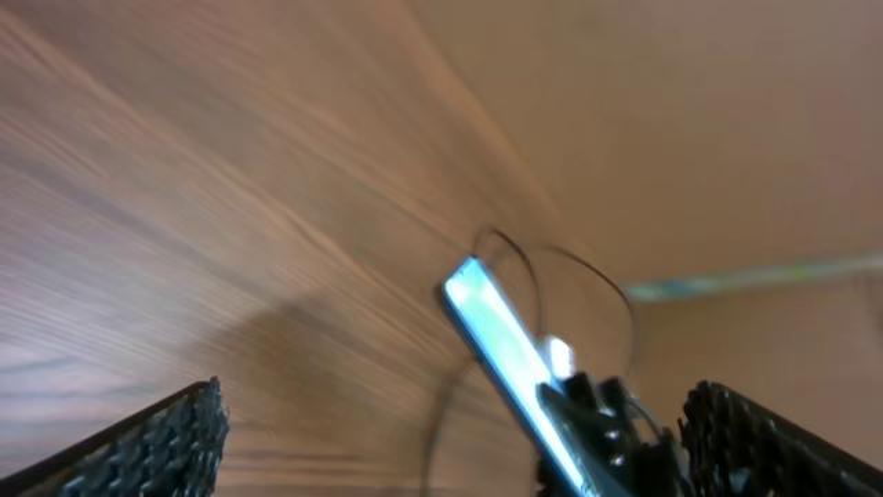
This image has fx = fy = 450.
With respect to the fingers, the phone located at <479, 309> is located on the right.
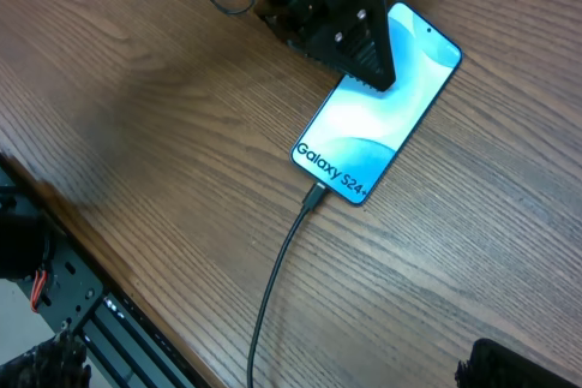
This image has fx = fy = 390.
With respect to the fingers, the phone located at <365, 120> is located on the right.
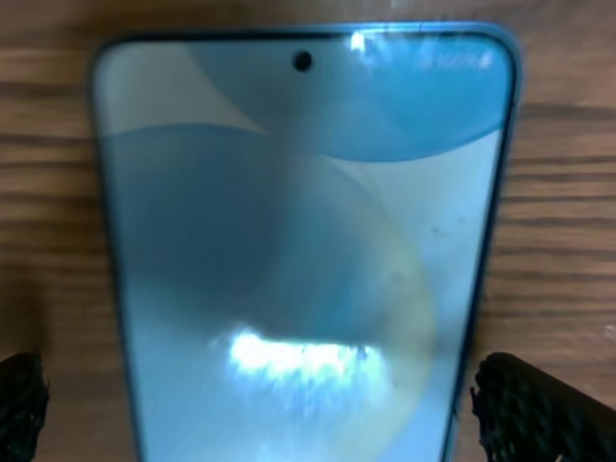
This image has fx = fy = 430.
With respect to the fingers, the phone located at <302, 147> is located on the right.
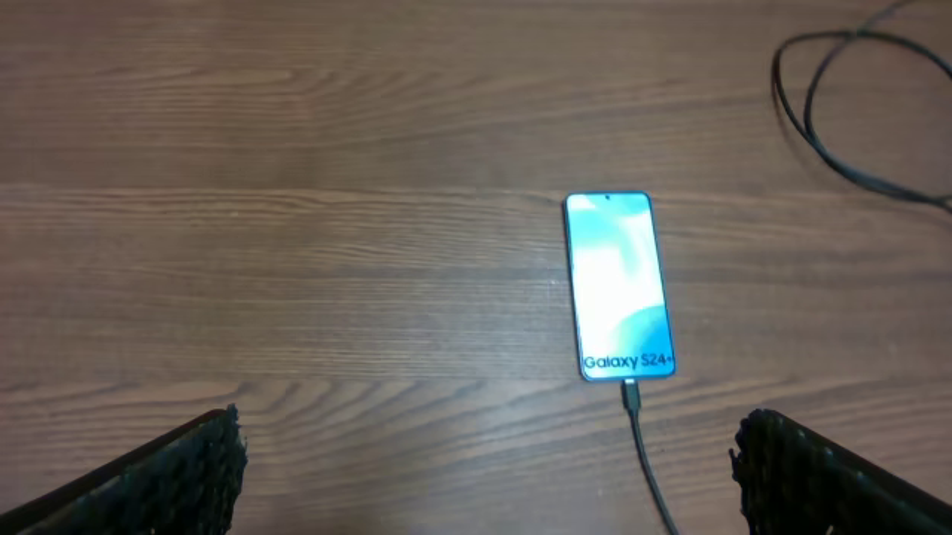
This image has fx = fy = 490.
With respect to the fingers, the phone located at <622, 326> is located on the right.
